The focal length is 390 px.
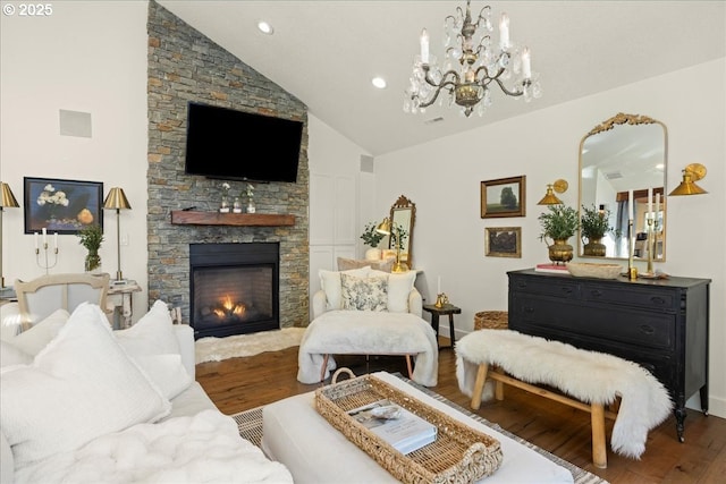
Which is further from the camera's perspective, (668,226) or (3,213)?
(3,213)

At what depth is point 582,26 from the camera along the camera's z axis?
2547 mm

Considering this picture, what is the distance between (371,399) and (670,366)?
70.0 inches

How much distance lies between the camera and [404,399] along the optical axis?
1.68 meters

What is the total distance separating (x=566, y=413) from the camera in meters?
2.55

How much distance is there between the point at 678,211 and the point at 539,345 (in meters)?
1.35

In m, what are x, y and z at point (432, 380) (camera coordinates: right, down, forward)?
(0.53, 1.06, 2.96)

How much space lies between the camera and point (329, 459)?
52.4 inches

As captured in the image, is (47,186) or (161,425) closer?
(161,425)

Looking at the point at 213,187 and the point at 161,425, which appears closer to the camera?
the point at 161,425

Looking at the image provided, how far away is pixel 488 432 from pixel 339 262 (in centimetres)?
258

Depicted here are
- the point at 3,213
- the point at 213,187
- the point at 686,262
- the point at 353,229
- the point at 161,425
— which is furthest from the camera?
the point at 353,229

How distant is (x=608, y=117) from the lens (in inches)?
118

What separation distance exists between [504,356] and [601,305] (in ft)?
2.48

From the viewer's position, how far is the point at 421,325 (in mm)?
3053

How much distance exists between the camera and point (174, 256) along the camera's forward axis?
406 cm

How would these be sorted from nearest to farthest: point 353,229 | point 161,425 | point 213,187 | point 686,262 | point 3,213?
point 161,425
point 686,262
point 3,213
point 213,187
point 353,229

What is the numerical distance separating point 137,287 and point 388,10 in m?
2.99

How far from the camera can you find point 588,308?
8.47 feet

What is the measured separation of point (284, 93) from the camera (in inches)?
185

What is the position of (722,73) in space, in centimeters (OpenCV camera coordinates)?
(228, -107, 245)

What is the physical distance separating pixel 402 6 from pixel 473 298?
2.76 m

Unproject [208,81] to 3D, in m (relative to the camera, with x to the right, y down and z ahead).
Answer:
(-1.69, -1.75, 4.21)
